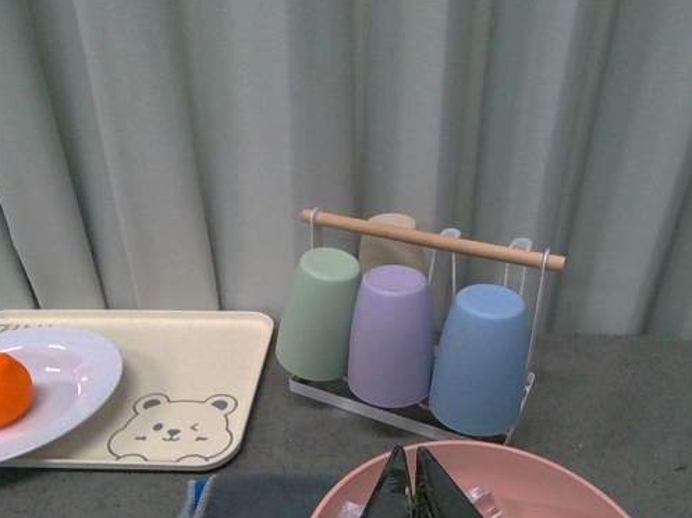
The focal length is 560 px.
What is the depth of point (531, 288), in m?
0.509
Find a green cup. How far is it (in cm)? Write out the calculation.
Pixel: (316, 316)
Opposite edges: (308, 378), (328, 247)
Size in pixels = sqrt((328 - 308)^2 + (378 - 247)^2) = 133 px
Actual size: about 12.2 cm
Distance from the camera = focal length * actual size / size in pixels = 560 * 12.2 / 133 = 51.4 cm
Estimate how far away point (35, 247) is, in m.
0.654
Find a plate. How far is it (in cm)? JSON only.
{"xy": [75, 365], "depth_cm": 61.3}
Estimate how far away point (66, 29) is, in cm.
54.6
